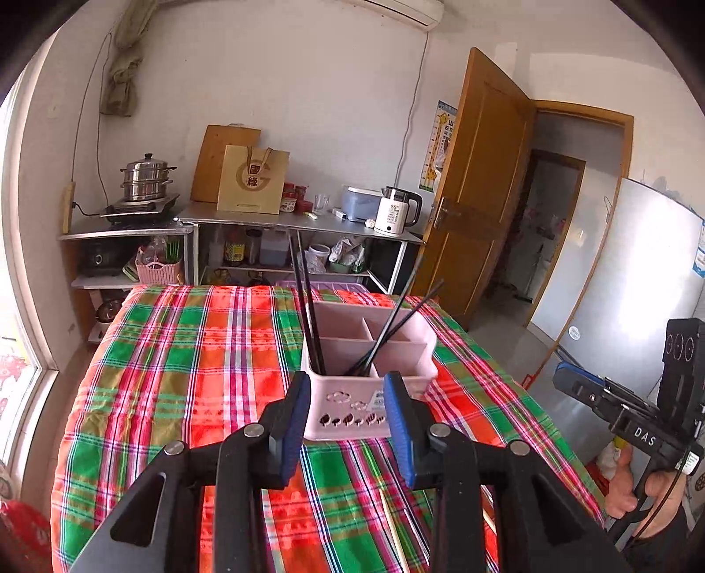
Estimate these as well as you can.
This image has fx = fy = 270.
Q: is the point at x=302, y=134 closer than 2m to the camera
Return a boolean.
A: True
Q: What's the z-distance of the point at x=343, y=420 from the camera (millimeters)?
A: About 302mm
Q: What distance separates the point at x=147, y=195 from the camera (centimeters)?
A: About 89.5cm
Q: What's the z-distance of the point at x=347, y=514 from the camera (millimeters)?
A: About 222mm
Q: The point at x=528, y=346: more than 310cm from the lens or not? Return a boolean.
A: False
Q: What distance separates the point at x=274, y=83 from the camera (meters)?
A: About 1.065m
